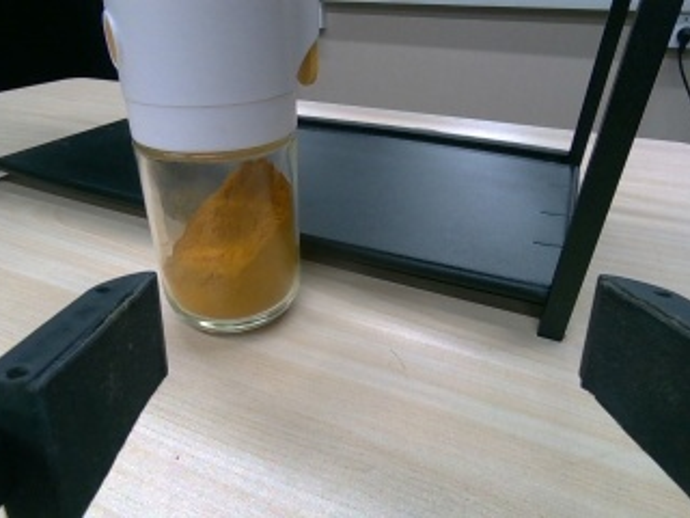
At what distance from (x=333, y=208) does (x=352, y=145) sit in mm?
159

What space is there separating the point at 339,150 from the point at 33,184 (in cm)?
30.2

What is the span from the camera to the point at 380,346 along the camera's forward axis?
26.0 cm

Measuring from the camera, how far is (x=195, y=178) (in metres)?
0.22

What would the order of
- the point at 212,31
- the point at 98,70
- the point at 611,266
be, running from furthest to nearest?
the point at 98,70
the point at 611,266
the point at 212,31

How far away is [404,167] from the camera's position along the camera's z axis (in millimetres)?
449

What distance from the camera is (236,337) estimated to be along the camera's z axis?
0.859ft

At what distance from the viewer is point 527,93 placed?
5.006 ft

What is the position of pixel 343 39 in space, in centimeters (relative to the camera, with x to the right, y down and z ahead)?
(-0.5, -77.4, 165.3)

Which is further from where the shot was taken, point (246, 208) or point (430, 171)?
point (430, 171)

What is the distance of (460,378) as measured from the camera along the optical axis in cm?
24.1

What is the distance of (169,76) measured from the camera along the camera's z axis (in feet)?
0.63

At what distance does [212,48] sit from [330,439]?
172mm

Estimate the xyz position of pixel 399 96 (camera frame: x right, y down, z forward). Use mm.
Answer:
(195, -580, 1678)

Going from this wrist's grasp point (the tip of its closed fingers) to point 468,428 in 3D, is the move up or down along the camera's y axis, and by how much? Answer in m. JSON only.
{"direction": "down", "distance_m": 0.070}

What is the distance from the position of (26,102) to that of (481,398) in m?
0.78

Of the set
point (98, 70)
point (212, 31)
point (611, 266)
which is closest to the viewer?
point (212, 31)

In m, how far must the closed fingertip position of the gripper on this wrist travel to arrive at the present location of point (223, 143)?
0.13

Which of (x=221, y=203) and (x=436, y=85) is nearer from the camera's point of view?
(x=221, y=203)

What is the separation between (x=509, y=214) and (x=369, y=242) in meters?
0.12

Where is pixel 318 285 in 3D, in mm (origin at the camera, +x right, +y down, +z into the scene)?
(-18, 18, 308)

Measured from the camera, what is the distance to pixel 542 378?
243 millimetres

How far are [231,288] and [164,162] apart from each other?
0.233 ft

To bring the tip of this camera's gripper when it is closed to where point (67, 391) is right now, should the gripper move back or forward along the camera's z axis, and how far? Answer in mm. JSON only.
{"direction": "back", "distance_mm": 50}

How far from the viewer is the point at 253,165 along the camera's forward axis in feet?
0.72

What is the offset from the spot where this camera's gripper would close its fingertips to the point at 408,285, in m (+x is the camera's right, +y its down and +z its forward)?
(0.037, 0.011, 0.200)

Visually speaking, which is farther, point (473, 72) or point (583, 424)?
point (473, 72)
